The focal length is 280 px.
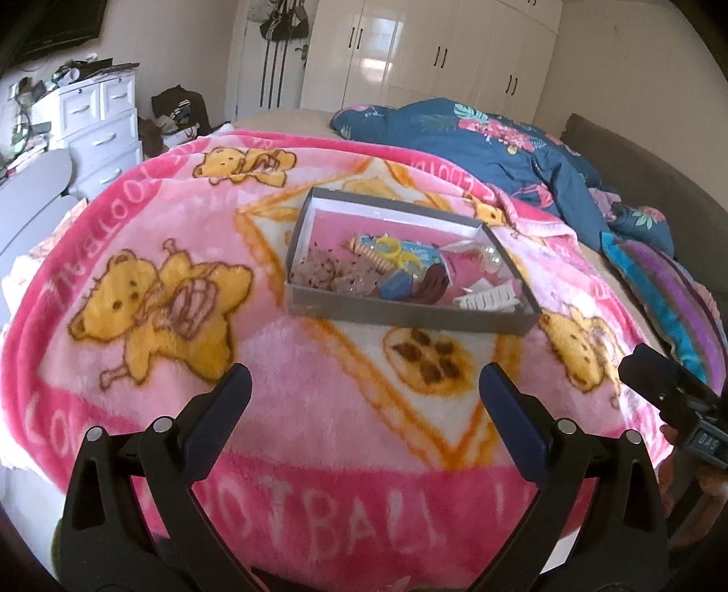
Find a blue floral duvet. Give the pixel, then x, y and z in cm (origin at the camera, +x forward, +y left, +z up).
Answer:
[492,145], at (59.4, -32.8, 36.8)

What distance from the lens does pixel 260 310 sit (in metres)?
0.264

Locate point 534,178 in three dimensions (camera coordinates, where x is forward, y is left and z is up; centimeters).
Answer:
(64.8, -48.8, 32.0)

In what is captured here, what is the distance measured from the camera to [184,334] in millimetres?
208

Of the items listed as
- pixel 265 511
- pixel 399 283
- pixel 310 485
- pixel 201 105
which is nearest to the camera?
pixel 265 511

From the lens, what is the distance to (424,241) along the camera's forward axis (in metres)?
0.420

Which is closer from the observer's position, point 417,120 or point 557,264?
point 557,264

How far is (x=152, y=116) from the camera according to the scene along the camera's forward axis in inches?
50.10

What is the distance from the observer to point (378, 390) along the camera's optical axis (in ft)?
0.730

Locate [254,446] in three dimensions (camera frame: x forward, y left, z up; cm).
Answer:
(16.0, 7.5, -10.7)

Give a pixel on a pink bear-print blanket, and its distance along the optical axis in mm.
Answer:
(282, 410), 191 mm

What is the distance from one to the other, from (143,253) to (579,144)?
8.001ft

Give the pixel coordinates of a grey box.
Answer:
[409, 313]

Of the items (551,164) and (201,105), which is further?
(201,105)

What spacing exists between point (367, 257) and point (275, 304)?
115mm

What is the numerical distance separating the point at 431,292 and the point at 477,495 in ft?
0.710

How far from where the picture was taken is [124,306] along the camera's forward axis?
211mm

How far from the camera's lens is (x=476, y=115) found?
2.135 feet

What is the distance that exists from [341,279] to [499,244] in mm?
287

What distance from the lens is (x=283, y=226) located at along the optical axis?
372mm
